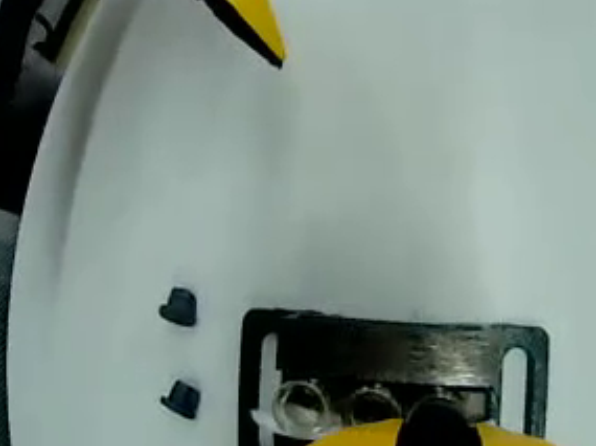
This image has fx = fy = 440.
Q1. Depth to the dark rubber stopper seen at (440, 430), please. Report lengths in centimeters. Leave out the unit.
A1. 10.1

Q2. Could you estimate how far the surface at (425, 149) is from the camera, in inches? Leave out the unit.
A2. 8.0

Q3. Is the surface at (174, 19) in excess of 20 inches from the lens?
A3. No.

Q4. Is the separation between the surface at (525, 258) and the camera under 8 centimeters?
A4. No.

